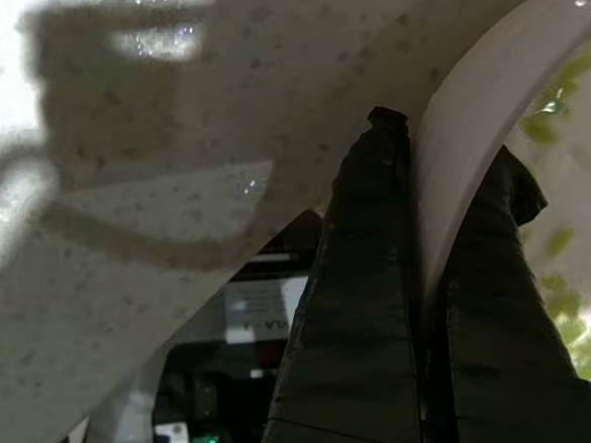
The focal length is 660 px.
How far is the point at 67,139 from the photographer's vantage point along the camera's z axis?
13.9 centimetres

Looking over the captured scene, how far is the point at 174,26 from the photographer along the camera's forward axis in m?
0.133

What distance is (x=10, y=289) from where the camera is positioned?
152mm

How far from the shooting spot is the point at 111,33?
0.132 metres

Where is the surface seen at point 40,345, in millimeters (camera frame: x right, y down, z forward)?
(-59, 29, 161)

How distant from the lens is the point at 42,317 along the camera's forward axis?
15.7 centimetres

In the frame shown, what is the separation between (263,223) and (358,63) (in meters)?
0.044

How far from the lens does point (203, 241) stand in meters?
0.157

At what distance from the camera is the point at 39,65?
131 mm

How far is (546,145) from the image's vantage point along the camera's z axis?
0.153m

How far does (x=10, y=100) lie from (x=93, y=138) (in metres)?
0.017

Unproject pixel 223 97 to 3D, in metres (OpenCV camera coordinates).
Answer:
(-0.015, -0.027, 0.142)

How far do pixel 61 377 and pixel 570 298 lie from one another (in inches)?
4.99

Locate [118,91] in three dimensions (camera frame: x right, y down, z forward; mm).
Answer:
(-36, -27, 137)

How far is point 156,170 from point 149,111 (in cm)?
1.3

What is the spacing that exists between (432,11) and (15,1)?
0.084 meters

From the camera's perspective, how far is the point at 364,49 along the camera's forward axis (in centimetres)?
14.3

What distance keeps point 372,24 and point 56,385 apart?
114 millimetres
